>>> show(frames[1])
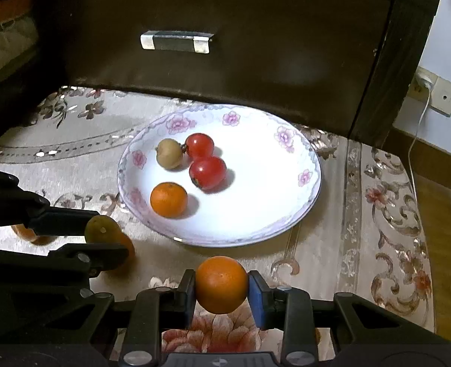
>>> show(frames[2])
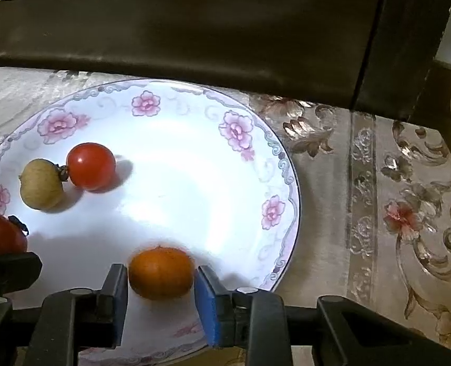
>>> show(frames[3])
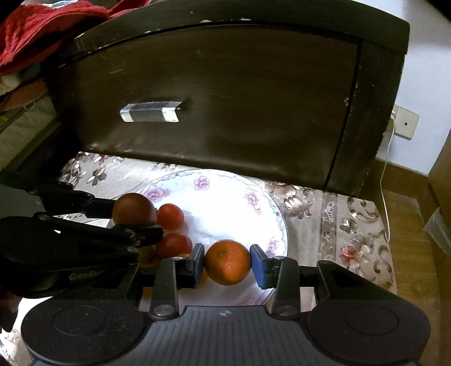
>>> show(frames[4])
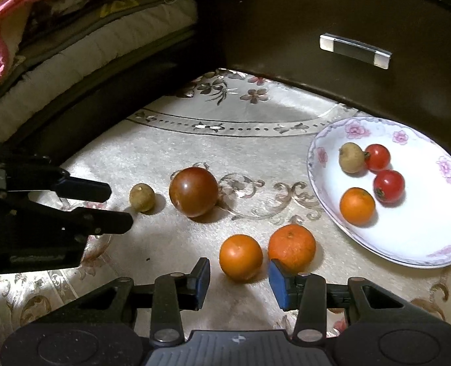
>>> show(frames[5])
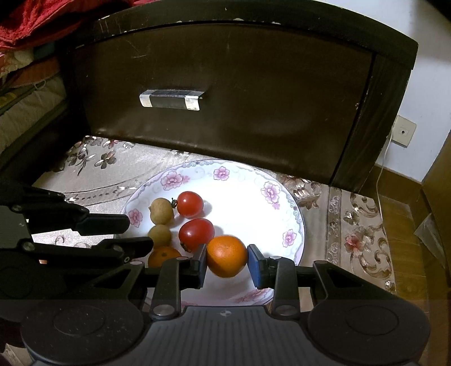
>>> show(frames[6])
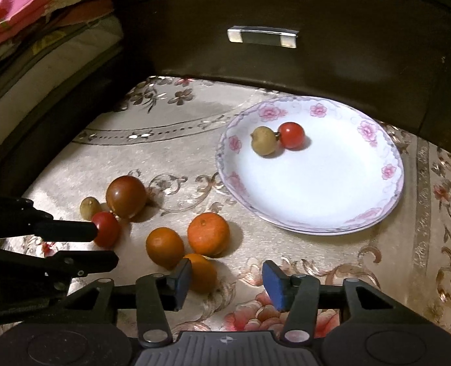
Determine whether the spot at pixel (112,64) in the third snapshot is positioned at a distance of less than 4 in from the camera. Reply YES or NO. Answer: NO
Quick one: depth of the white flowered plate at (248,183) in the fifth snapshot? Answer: Its depth is about 9.4 in.
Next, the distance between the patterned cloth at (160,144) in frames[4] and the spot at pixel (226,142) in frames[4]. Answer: Looks like 3.2 in.
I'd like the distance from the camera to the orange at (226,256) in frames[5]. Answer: 4.9 in from the camera.
